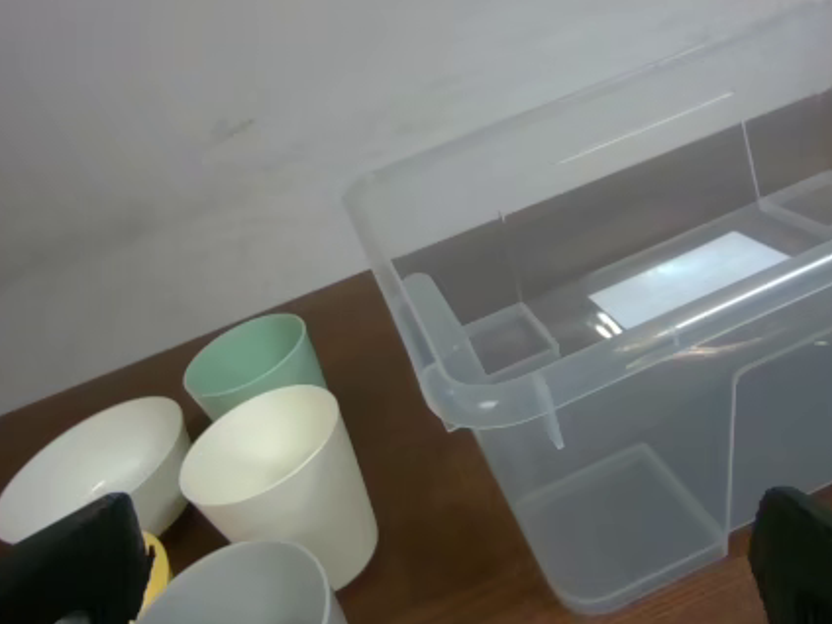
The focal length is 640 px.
Relative to the jaws, the side-to-side position of the cream bowl at [120, 454] is 0.233 meters left.
In the pointing direction, the distance still to close between the jaws and the green cup at [224, 367] is 0.266 meters.
Projected onto the approach axis, the distance from the fingertips to the cream bowl at [120, 454] comes to 0.277 meters.
